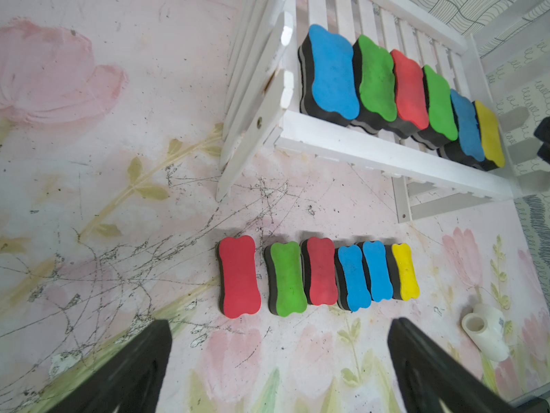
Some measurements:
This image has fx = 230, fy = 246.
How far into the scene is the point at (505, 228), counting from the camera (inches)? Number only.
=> 19.4
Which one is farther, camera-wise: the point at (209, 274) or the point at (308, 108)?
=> point at (209, 274)
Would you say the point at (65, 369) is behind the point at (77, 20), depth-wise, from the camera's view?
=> Nope
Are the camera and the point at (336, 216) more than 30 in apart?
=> Nope
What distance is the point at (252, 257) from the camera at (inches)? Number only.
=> 9.5
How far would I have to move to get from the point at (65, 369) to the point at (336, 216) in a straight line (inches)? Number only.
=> 11.8
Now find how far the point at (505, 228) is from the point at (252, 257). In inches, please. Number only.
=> 22.9
